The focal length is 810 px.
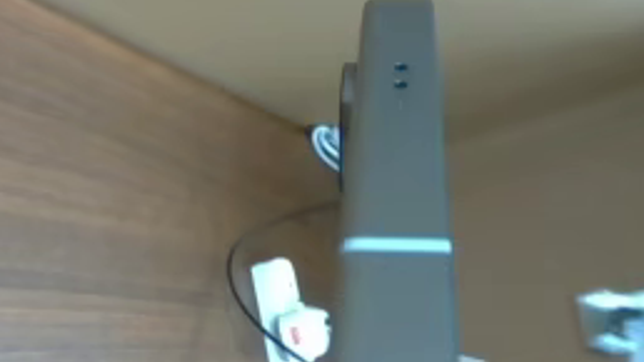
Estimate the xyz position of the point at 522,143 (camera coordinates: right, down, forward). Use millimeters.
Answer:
(293, -55, 1159)

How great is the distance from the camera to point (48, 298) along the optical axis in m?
0.566

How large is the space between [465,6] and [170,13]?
285 mm

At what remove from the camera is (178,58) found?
78.7 cm

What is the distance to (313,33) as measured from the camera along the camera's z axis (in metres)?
0.787

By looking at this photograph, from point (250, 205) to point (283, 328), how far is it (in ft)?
0.459

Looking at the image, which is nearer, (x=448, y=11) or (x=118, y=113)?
(x=118, y=113)

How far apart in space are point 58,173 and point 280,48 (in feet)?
0.926

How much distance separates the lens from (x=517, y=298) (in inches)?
44.95

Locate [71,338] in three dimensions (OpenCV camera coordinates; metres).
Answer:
(-0.171, 0.108, 0.574)

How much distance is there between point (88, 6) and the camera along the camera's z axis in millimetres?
670

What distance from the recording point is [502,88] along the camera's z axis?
1.035 m

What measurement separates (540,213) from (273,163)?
425mm

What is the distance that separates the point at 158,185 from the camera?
0.722 meters

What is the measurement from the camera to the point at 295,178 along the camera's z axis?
3.226 ft

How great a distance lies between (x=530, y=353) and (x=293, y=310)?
1.505 feet

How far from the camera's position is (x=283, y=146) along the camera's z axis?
0.979 metres

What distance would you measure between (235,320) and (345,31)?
0.981 feet

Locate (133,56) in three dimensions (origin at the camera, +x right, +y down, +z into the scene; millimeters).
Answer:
(-168, -113, 742)
